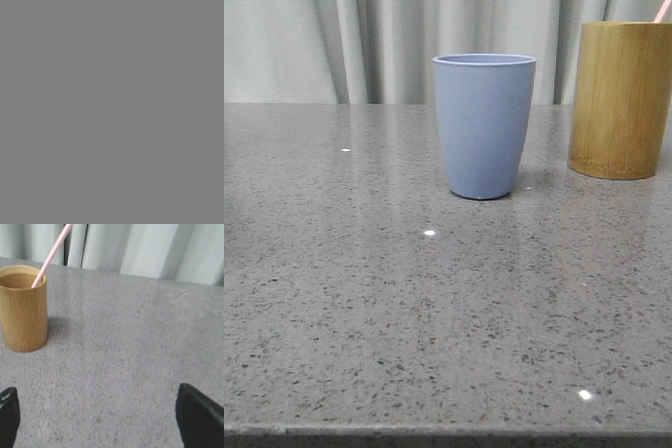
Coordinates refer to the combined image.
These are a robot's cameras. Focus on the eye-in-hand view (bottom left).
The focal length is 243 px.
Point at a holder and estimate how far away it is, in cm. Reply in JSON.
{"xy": [20, 309], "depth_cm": 37.4}
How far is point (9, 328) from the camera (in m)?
0.40
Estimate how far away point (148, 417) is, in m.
0.37
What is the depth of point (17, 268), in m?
0.41
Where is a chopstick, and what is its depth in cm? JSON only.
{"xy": [53, 253], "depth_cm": 38.4}
